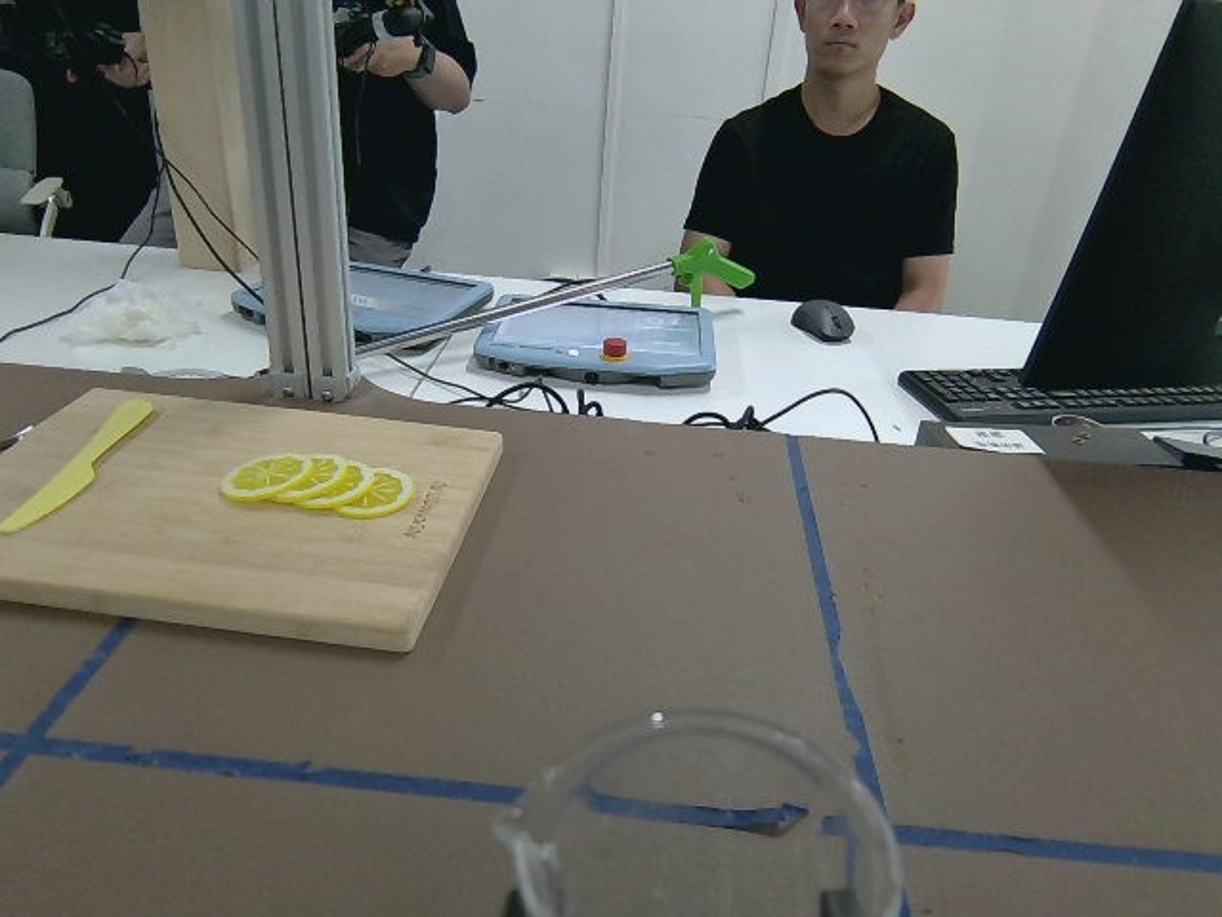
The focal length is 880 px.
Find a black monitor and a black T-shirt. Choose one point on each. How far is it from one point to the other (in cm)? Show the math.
Black monitor: pixel (1135, 314), depth ≈ 76.2 cm
Black T-shirt: pixel (821, 211), depth ≈ 160.4 cm
Gap in the image plane ≈ 33.0 cm
Depth gap = 160.4 - 76.2 = 84.2 cm
Straight-line distance = sqrt(gap in the image plane^2 + depth gap^2) = sqrt(33.0^2 + 84.2^2) = 90.4 cm
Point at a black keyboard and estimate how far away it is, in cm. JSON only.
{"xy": [982, 396], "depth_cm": 106.4}
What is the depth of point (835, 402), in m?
1.069
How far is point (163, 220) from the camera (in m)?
1.481
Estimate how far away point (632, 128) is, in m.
2.460
